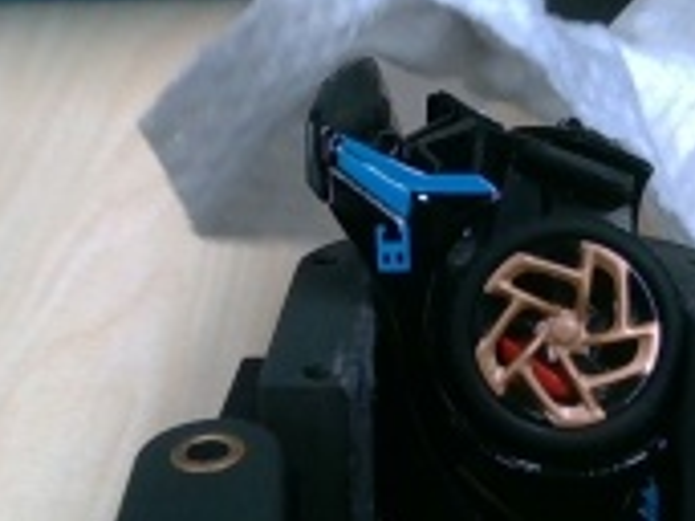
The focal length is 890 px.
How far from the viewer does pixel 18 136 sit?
0.242 meters

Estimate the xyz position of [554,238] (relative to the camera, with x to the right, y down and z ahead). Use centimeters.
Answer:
(1.9, -0.2, 7.9)

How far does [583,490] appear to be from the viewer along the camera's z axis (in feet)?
0.258

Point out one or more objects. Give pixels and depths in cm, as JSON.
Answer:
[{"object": "small black toy car", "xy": [538, 339], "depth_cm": 7.9}]

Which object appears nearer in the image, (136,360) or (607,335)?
(607,335)

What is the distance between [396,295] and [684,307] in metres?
0.027

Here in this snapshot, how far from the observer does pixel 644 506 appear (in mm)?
80

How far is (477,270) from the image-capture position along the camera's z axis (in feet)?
0.259

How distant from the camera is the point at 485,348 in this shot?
80mm

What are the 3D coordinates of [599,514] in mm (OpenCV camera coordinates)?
(23, 23, 80)

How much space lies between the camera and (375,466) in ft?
0.294

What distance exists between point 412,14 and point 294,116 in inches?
0.76

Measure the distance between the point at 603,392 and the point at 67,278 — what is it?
166 mm

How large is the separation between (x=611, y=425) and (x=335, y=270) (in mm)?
35

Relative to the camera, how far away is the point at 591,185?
0.084m

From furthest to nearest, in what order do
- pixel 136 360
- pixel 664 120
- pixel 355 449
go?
pixel 136 360
pixel 664 120
pixel 355 449

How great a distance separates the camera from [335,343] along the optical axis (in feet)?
0.267

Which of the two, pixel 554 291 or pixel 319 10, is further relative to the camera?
pixel 319 10
